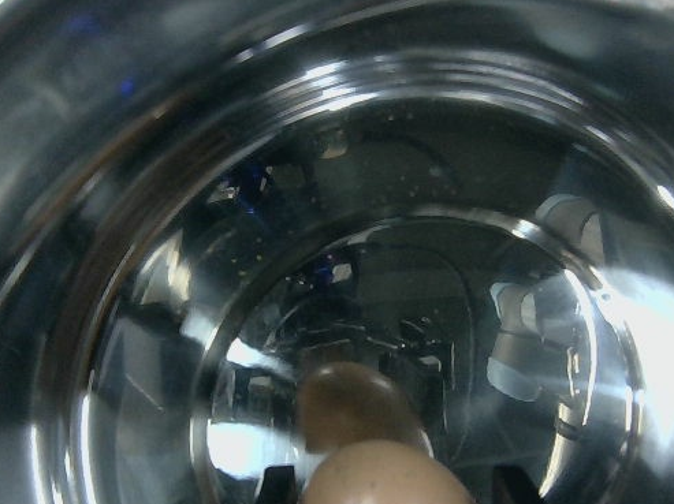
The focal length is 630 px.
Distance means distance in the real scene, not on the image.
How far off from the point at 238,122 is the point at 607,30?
77 mm

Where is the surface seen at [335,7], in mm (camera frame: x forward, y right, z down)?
(104, 0, -40)

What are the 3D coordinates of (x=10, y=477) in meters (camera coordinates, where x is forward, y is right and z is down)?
(0.128, -0.066, 0.046)

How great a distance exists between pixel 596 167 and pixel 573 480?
0.098 metres

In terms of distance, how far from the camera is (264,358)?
18.0cm

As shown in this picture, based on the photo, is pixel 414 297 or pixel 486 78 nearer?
pixel 486 78

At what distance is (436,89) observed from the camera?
15.1 cm

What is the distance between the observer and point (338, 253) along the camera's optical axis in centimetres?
17.9

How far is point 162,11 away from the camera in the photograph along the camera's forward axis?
0.092 meters

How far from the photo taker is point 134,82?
3.88 inches

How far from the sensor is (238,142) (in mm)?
144

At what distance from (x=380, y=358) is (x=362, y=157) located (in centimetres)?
5.9

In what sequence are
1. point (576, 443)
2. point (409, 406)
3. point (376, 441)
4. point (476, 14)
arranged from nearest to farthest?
1. point (476, 14)
2. point (376, 441)
3. point (409, 406)
4. point (576, 443)

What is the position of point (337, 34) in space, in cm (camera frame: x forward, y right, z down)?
(12.6, 0.0, -4.3)

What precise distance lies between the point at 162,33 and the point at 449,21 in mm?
56

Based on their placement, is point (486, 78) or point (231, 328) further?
point (231, 328)

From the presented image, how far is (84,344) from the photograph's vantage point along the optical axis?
0.146 meters

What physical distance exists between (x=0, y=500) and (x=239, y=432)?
0.222ft

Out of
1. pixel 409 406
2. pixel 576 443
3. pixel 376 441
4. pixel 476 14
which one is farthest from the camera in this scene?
pixel 576 443

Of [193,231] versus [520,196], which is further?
[520,196]

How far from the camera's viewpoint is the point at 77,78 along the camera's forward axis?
93 millimetres

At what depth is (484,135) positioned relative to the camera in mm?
164

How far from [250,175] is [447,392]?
88 mm
